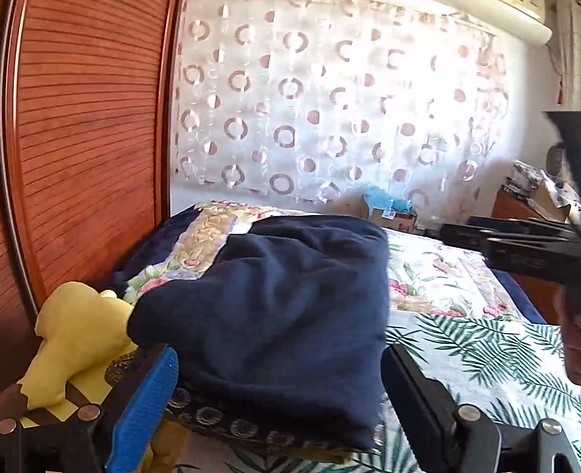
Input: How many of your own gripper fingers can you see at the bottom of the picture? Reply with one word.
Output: Two
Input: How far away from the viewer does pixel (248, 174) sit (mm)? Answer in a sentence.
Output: It's roughly 2006 millimetres from the lens.
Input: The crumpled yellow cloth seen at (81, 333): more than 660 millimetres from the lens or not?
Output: no
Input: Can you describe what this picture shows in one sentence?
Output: A dark navy cloth lies draped over a pile of fabric on a bed with leafy and flowery covers, with yellow cloth to the left, a wooden panel beside it, ring-patterned curtains behind, and another gripper reaching in from the right.
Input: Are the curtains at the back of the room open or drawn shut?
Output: Drawn shut
